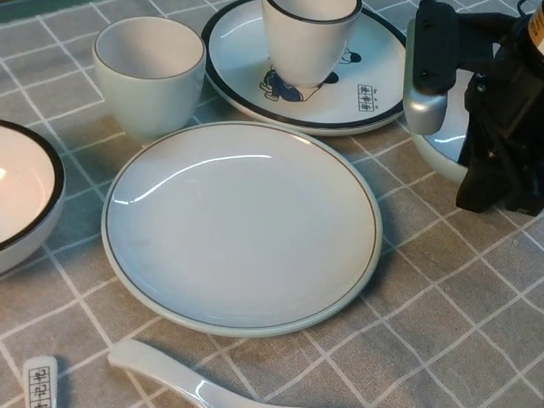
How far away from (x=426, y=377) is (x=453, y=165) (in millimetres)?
159

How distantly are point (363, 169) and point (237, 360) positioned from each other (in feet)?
0.62

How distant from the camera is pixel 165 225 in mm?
453

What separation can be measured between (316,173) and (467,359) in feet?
0.56

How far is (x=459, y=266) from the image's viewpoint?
0.46 metres

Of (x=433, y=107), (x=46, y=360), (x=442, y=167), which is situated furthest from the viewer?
(x=442, y=167)

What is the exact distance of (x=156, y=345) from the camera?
40.5 centimetres

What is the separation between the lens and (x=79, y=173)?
1.598 feet

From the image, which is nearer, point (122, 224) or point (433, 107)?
point (433, 107)

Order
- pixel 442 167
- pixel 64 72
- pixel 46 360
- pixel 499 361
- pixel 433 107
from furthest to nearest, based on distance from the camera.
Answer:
pixel 64 72 > pixel 442 167 > pixel 499 361 > pixel 46 360 > pixel 433 107

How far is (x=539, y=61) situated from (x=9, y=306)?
338 millimetres

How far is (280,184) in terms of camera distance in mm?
489

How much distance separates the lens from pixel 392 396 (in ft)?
1.30

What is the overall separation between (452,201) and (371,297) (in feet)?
0.38

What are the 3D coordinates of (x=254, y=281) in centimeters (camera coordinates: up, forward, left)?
(-4.9, 43.1, 1.1)

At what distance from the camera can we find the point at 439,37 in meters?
0.38

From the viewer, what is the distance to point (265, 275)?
43.5 centimetres

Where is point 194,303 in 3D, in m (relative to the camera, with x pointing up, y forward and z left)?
(-0.060, 0.413, 0.046)

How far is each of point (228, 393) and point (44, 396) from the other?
0.10 m

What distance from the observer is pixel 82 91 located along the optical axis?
1.777 feet

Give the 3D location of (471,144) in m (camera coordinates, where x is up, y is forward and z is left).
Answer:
(0.041, 0.446, -0.136)

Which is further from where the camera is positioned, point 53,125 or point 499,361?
point 53,125

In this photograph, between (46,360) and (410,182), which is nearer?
(46,360)
